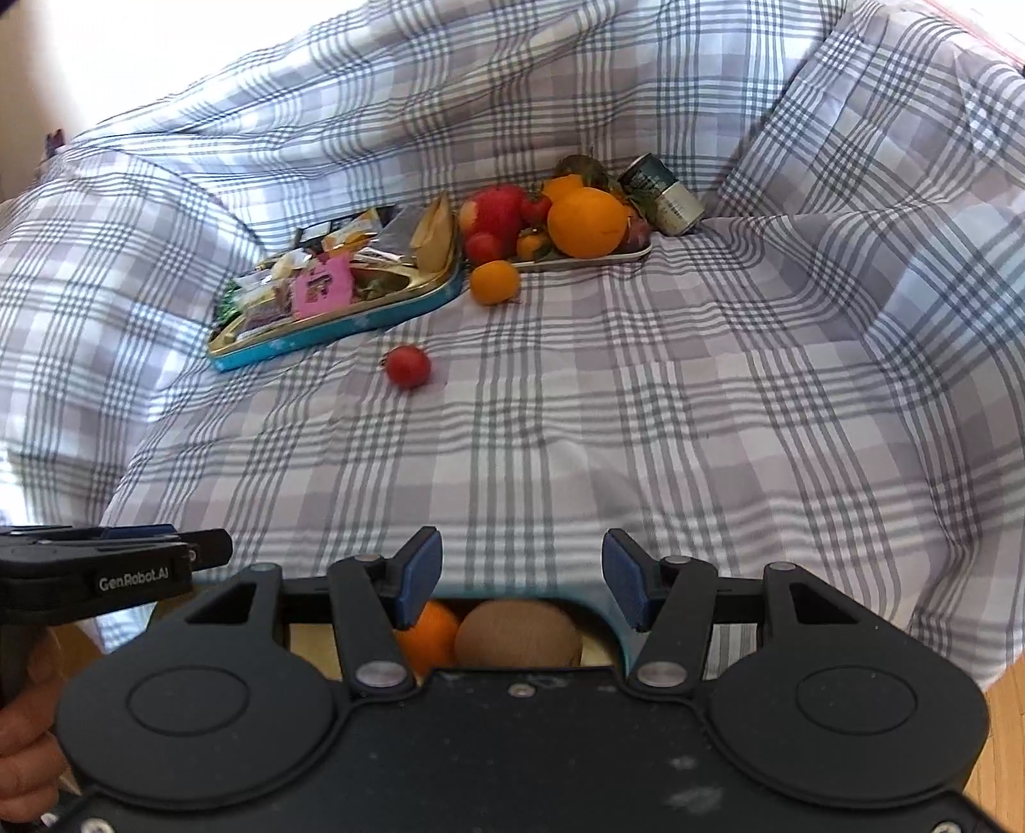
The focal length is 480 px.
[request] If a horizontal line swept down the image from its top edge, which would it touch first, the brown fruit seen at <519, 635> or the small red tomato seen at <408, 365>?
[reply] the small red tomato
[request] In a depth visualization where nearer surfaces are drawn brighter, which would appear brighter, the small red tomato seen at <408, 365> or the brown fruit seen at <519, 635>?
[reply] the brown fruit
